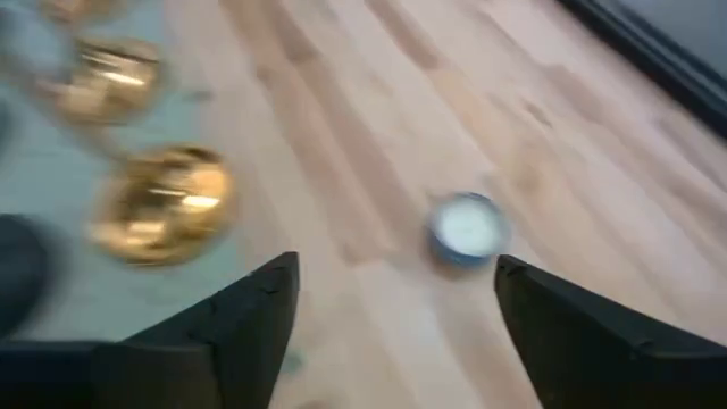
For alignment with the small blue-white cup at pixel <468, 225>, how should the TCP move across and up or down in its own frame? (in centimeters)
7 centimetres right and 6 centimetres down
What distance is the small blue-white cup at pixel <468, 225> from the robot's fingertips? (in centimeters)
Roughly 20 centimetres
